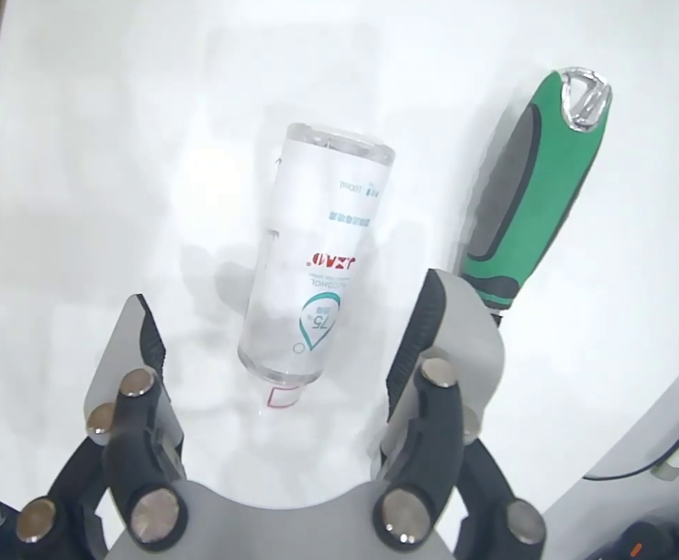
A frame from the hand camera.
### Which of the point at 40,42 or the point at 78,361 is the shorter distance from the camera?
The point at 40,42

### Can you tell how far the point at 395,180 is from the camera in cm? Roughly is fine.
Approximately 14 centimetres

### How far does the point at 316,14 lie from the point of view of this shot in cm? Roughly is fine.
Approximately 12 centimetres

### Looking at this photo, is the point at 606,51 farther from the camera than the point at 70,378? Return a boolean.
False

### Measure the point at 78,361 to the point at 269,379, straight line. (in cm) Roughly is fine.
Approximately 13 centimetres

